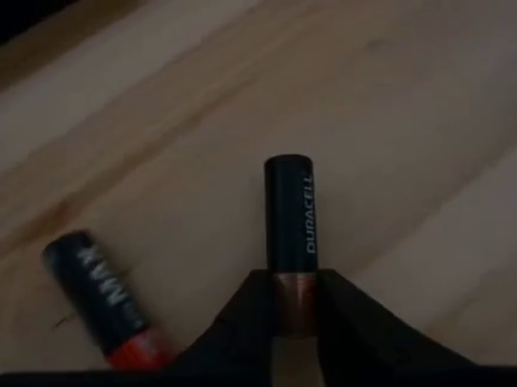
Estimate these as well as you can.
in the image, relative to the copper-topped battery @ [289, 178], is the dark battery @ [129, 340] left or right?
left
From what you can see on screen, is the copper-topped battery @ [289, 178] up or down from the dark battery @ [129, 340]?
up
